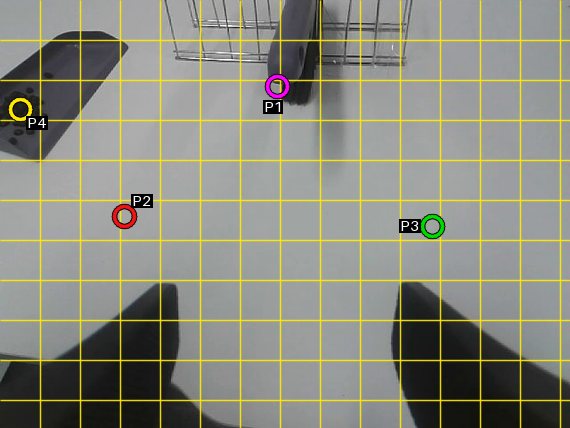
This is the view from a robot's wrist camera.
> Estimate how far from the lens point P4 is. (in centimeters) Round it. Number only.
53
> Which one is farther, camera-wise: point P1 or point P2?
point P1
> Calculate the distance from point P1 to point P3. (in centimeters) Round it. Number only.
26
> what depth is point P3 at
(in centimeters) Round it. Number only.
41
